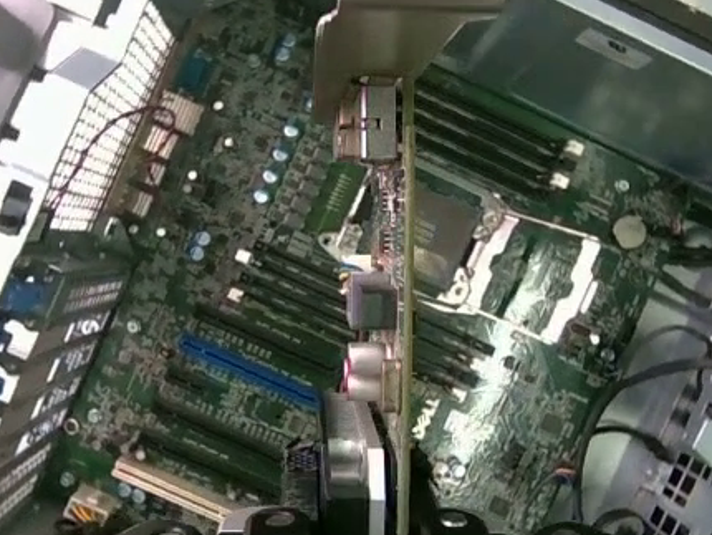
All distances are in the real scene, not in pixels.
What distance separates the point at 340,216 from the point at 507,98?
11.8 centimetres

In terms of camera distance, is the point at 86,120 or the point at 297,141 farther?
the point at 297,141

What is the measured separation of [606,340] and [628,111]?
0.137 meters

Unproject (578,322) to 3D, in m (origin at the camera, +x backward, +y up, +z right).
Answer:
(-0.387, -0.032, 0.130)

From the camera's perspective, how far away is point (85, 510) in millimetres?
350

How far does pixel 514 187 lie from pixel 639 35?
0.496ft

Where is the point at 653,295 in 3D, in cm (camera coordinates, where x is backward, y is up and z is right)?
(-40.3, -1.7, 18.0)

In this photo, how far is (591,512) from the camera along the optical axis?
0.406m

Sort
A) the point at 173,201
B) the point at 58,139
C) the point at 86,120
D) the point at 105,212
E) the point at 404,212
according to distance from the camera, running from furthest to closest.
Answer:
the point at 173,201, the point at 105,212, the point at 86,120, the point at 58,139, the point at 404,212

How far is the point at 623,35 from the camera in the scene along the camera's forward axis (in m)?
0.247

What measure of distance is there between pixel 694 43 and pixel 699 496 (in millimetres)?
259

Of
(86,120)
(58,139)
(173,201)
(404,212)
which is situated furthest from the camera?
(173,201)

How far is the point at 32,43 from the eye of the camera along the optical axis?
383mm

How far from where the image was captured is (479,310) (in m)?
0.375

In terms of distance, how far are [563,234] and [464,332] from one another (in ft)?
0.268

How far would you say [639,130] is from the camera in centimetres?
34.6

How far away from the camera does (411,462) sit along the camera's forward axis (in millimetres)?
130

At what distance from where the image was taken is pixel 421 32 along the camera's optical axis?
0.350ft

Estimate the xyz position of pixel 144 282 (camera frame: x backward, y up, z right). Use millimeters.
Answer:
(-376, -9, -124)

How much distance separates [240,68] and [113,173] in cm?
9.9

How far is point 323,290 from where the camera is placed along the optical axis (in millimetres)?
379

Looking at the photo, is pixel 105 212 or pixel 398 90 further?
pixel 105 212

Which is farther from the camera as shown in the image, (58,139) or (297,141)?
(297,141)
